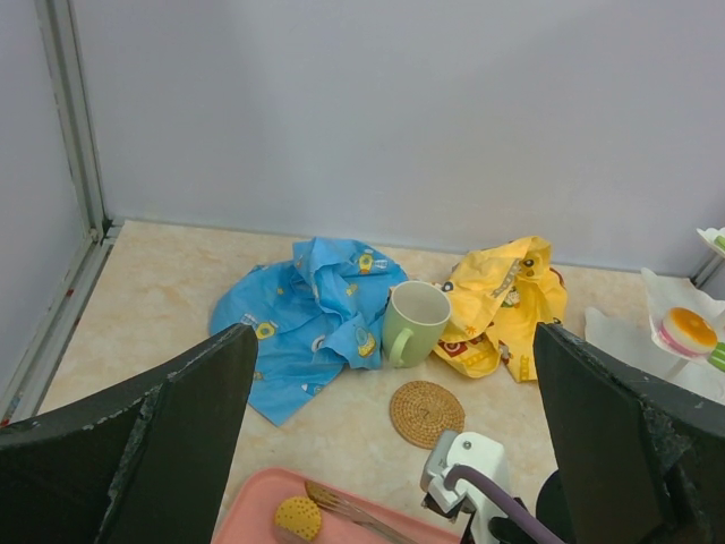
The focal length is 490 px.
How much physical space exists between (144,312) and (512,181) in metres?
0.616

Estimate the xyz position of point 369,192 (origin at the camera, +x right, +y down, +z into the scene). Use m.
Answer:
(0.014, -0.136, 0.833)

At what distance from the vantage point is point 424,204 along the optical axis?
85.8 cm

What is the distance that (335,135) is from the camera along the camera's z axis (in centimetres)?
76.1

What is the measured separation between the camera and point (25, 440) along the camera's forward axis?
6.5 centimetres

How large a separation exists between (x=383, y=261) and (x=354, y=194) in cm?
12.8

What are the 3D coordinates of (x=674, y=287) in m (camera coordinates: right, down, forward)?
(0.474, 0.023, 0.710)

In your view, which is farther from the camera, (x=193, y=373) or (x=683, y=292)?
(x=683, y=292)

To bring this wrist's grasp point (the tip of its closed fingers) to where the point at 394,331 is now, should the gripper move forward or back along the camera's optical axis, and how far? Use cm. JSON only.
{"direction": "forward", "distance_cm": 48.5}

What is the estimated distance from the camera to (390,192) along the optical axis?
32.92 inches

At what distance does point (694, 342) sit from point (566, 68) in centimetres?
42.9

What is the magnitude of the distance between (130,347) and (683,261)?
41.72 inches

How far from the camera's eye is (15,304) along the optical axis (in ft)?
2.000

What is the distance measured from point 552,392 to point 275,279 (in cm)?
60.3

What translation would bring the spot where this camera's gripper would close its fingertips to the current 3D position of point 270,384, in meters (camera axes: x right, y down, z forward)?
(-0.123, 0.120, 0.465)

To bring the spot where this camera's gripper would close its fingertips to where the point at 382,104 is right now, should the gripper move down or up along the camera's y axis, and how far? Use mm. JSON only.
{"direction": "up", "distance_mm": 270}

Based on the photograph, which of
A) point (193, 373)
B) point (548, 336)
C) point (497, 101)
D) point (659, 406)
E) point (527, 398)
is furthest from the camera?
point (497, 101)

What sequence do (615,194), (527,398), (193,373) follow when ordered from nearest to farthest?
(193,373)
(527,398)
(615,194)

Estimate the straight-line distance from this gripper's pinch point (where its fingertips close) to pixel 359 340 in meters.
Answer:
0.490

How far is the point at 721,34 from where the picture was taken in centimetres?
69.3

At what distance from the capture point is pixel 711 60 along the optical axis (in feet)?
2.358

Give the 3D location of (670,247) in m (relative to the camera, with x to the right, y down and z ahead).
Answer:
(0.643, -0.051, 0.977)

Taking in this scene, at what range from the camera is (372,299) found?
2.492 ft

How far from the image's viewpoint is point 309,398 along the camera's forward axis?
609mm

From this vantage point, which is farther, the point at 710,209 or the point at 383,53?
the point at 710,209

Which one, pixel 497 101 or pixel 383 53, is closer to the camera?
pixel 383 53

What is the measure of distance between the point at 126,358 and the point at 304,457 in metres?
0.250
